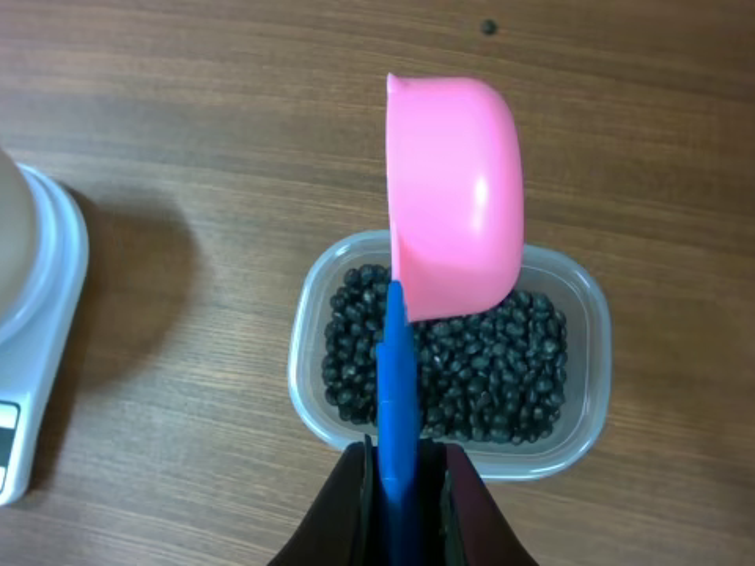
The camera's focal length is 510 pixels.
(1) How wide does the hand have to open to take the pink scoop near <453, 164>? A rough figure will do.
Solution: It's about 34 millimeters across.
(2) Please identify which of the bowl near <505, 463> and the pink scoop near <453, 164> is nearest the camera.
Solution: The pink scoop, it seems.
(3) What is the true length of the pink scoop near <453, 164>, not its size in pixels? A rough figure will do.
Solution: It's 63 millimeters long.
